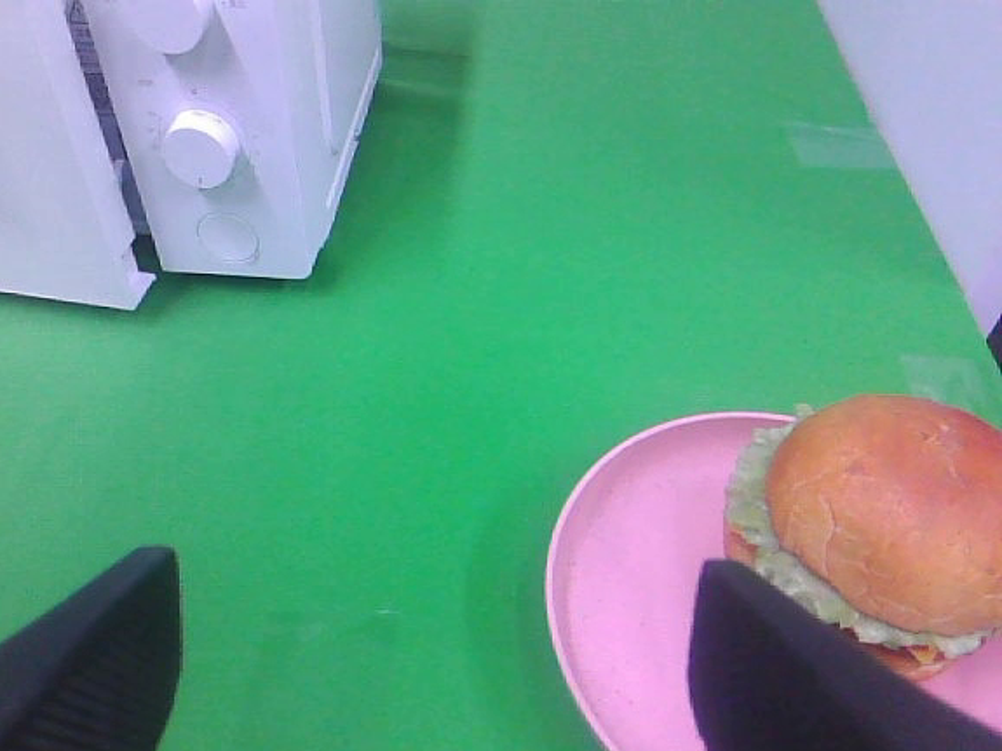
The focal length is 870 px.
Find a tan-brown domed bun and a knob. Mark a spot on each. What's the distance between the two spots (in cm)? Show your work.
Tan-brown domed bun: pixel (884, 483), depth ≈ 32.5 cm
Knob: pixel (171, 27), depth ≈ 39.7 cm
Offset in the image plane ≈ 34.8 cm
Depth offset = 39.7 - 32.5 = 7.2 cm
Straight-line distance = sqrt(offset in the image plane^2 + depth offset^2) = sqrt(34.8^2 + 7.2^2) = 35.5 cm
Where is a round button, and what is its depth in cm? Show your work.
Location: (203, 148)
Edge pixels: (182, 181), (220, 116)
Size in pixels = sqrt((220 - 182)^2 + (181 - 116)^2) = 75 px
Real size ≈ 4.0 cm
Depth = focal length * real size / size in pixels = 870 * 4.0 / 75 = 46.4 cm
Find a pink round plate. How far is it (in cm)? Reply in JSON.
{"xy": [640, 523], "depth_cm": 41.5}
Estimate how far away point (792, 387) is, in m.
0.485
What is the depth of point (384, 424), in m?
0.466
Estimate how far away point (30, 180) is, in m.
0.484
